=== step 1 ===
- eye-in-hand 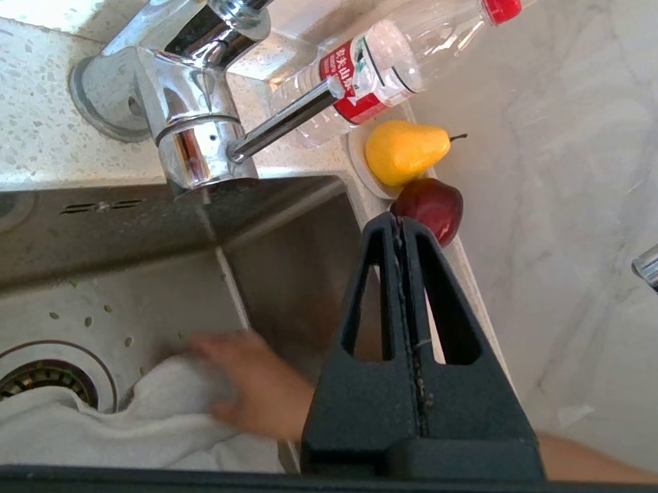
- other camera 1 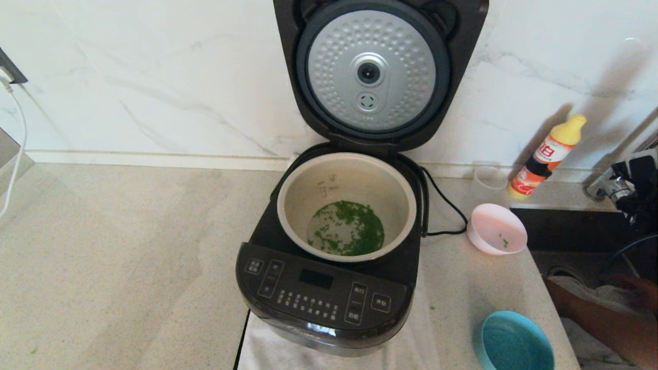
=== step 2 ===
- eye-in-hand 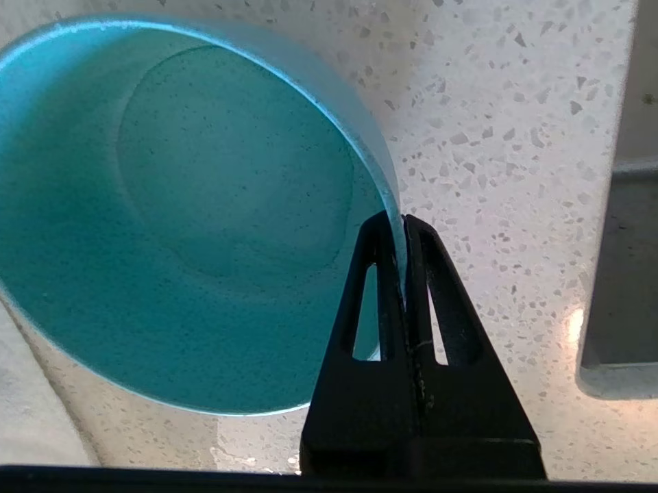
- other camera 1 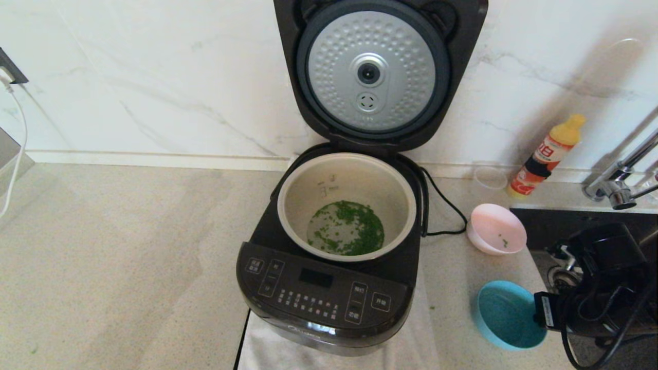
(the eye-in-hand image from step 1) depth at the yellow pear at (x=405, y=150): 0.45 m
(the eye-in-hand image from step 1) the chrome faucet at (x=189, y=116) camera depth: 0.21 m
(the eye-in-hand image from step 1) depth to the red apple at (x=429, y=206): 0.45 m
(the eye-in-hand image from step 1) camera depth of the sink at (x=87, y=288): 0.44 m
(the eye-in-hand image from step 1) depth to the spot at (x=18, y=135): 0.22 m
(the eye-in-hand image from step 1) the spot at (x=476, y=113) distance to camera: 0.49 m
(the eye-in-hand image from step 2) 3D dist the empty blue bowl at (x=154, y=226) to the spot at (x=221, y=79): 0.06 m
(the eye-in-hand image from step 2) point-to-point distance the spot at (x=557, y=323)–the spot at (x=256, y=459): 0.18 m
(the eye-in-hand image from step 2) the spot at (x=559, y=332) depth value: 0.19 m
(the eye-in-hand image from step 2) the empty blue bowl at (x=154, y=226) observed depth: 0.17 m
